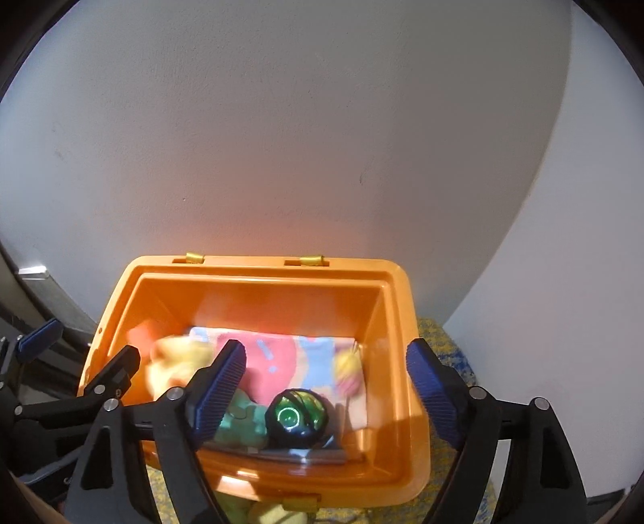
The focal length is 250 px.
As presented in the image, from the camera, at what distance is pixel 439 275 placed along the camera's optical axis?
34.4 centimetres

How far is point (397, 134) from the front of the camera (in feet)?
0.668

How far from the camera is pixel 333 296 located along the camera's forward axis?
24.6 centimetres

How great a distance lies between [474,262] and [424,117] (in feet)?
0.741

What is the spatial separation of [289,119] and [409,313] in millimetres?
208

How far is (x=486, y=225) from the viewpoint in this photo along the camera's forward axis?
0.269 metres

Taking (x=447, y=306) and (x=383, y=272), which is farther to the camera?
(x=447, y=306)

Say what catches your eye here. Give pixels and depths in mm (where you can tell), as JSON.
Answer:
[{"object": "pink-and-blue picture book", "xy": [290, 358]}, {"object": "pale yellow plush toy", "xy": [172, 363]}, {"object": "open orange plastic bin", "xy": [397, 306], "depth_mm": 206}, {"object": "small yellow-and-pink toy", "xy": [348, 372]}, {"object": "green plush", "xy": [242, 418]}]

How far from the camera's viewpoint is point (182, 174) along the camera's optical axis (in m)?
0.234

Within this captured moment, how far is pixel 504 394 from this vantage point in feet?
0.792

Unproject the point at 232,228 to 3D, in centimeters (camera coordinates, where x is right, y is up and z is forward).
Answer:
(-11.3, 5.9, 29.4)

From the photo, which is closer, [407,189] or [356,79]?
[356,79]

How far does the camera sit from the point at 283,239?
0.307 m

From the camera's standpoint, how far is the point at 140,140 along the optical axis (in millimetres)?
193

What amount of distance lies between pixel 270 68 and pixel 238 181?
12.8 cm

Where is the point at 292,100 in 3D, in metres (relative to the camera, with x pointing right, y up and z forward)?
(-0.027, 0.159, 0.183)

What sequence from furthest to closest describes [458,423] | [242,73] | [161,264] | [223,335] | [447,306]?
[447,306], [223,335], [161,264], [242,73], [458,423]

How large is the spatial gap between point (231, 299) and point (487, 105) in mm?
344
